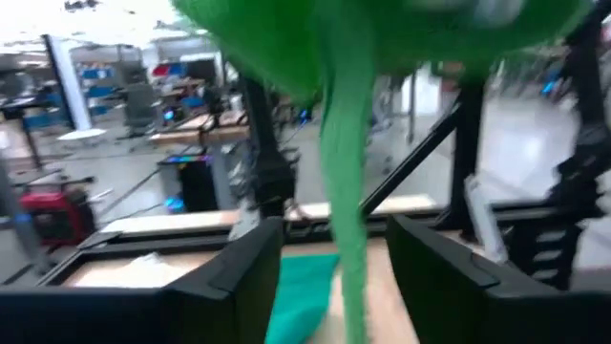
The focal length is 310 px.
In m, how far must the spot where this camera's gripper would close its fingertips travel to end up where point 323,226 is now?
0.51

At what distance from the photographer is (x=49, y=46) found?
2.74 meters

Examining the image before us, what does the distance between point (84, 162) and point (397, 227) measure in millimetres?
5211

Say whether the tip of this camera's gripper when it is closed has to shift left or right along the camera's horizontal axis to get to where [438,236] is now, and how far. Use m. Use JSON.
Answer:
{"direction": "right", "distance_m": 0.026}

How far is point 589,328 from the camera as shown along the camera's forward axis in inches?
1.45

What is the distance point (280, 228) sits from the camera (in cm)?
9.1

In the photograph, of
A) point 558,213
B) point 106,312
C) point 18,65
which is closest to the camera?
point 106,312

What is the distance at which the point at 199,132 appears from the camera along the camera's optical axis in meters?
2.04

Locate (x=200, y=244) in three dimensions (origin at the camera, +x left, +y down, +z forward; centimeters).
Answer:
(20.9, 13.6, 60.4)

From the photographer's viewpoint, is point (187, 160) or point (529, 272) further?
point (187, 160)

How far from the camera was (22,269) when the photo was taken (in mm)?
1948

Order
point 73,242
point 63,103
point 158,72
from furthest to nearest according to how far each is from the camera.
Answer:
point 158,72
point 63,103
point 73,242

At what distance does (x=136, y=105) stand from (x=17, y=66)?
4.398ft

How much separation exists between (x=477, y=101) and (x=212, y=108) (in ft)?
6.29

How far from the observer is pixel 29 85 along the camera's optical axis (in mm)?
3507

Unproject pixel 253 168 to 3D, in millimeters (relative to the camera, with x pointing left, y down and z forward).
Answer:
(98, -11, 562)

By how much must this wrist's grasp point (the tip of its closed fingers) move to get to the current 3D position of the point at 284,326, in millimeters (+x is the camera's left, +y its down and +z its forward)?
(39, 168, 269)

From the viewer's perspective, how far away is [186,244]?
60.8 centimetres

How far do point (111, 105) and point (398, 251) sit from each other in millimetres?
5428

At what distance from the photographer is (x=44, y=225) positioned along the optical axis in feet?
7.15

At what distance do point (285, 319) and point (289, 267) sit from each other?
13.5 cm

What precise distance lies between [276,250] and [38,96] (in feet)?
15.41

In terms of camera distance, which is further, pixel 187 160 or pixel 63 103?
pixel 63 103

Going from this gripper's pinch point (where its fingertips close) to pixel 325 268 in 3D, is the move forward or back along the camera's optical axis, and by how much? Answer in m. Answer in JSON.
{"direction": "forward", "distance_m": 0.403}

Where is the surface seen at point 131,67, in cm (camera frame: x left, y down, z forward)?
(259.1, -157.4, 450.2)

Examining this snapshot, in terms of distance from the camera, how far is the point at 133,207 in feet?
8.95

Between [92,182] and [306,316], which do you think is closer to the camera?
[306,316]
